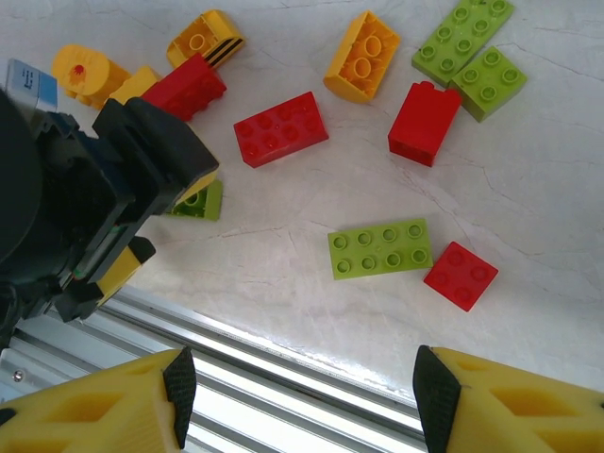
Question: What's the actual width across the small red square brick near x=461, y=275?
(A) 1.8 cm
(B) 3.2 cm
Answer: (B) 3.2 cm

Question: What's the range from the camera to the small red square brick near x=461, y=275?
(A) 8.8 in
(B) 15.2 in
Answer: (A) 8.8 in

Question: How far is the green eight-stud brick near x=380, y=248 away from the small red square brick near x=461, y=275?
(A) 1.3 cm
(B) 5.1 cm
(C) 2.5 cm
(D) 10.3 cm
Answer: (B) 5.1 cm

